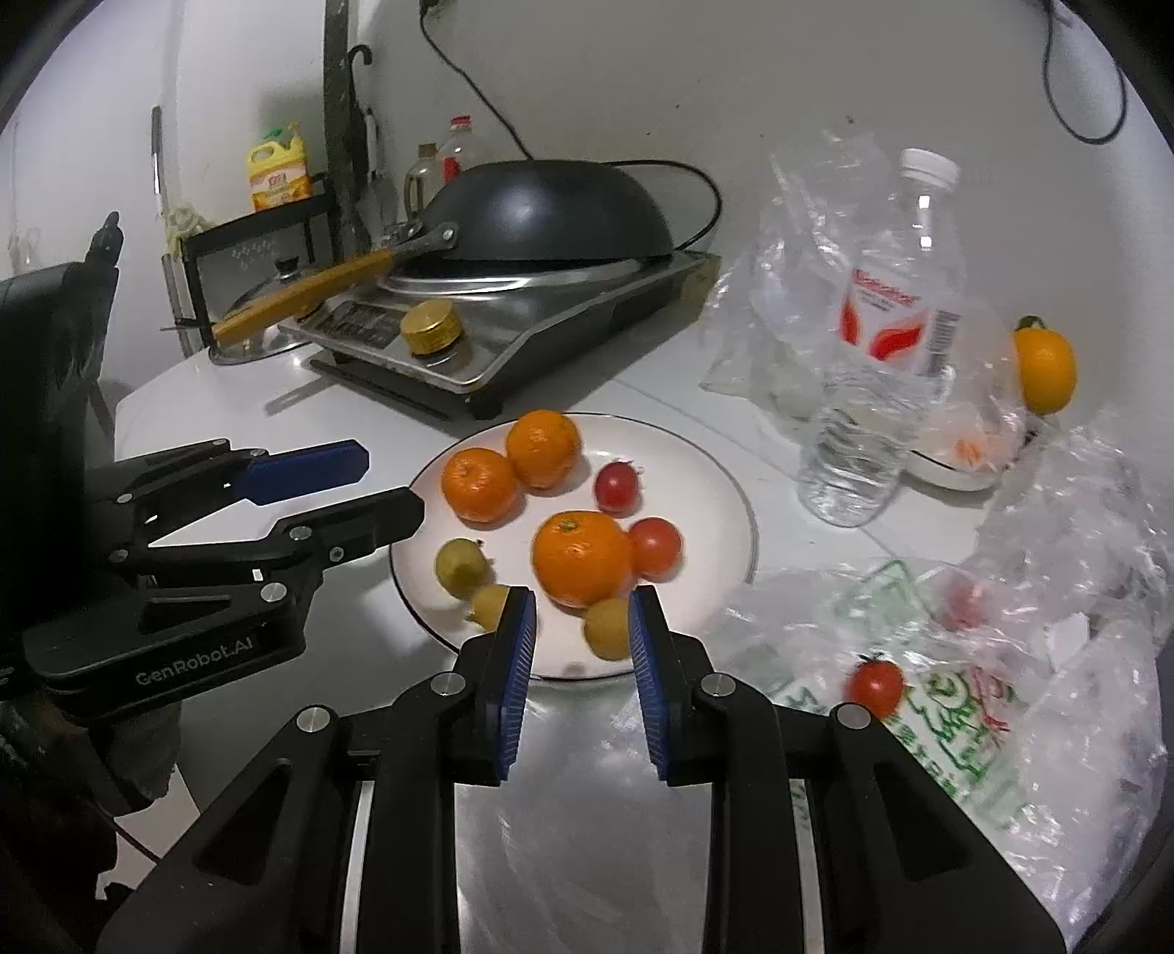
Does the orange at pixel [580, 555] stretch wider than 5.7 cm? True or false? False
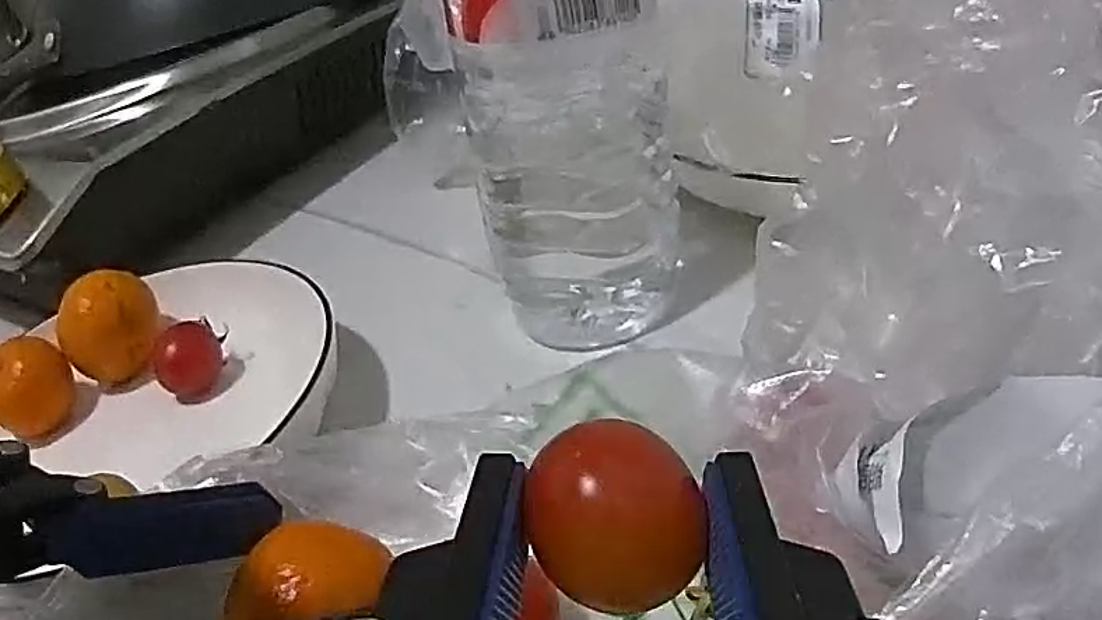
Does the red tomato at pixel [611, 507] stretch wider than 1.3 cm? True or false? True
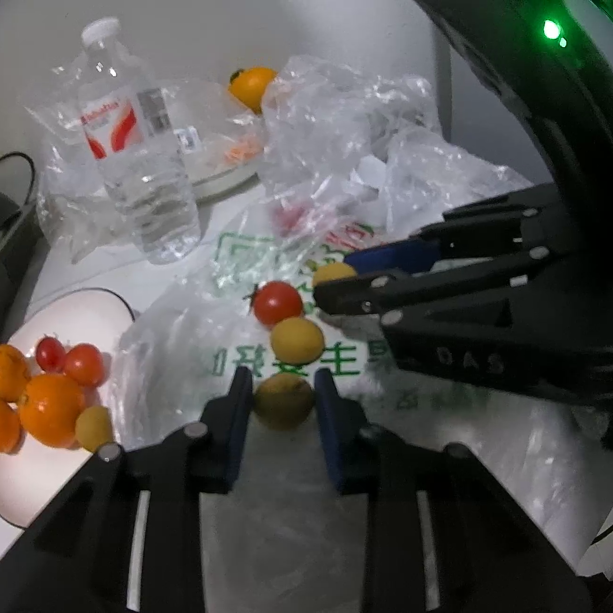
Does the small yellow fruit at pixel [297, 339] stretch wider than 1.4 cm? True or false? True
